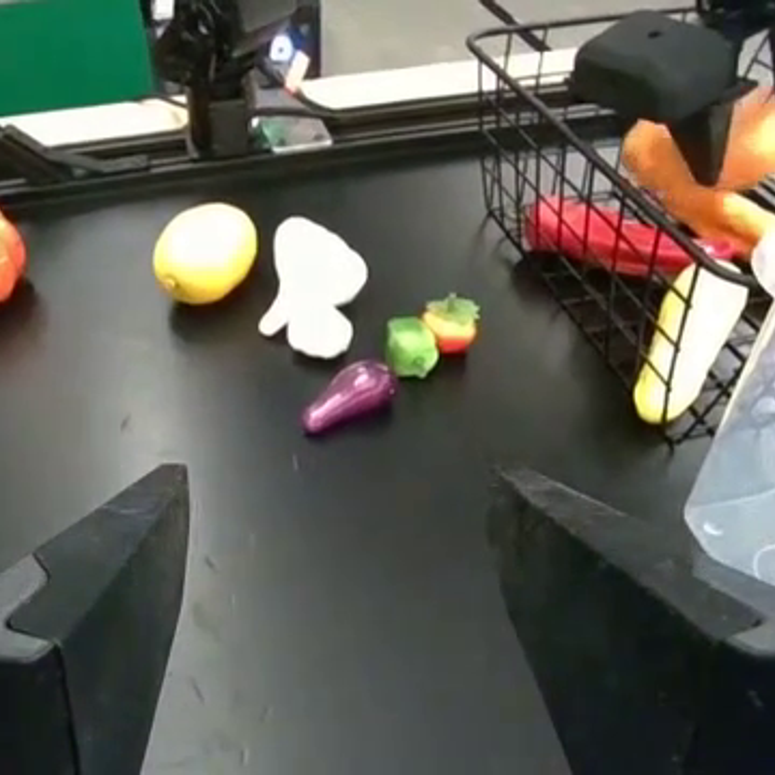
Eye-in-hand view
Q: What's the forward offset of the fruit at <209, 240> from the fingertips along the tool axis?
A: 33.6 cm.
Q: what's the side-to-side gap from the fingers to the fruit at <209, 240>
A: 6.0 cm left.
